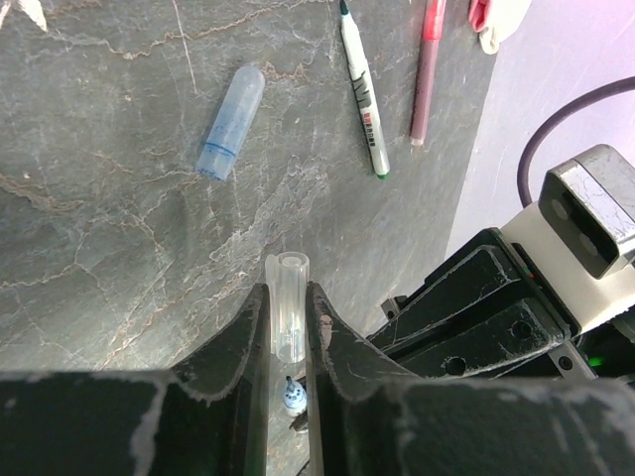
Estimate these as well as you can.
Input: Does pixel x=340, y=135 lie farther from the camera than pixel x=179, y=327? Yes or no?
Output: yes
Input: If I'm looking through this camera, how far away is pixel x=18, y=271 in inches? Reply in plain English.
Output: 4.3 inches from the camera.
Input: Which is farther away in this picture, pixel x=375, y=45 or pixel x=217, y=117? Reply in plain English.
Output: pixel x=375, y=45
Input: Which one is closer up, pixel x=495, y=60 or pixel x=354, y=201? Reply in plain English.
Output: Pixel x=354, y=201 is nearer the lens.
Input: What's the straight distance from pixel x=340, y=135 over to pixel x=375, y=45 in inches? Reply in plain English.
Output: About 2.3 inches, straight-line.
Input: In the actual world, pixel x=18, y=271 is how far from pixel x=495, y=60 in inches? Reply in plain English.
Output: Best guess: 23.9 inches.
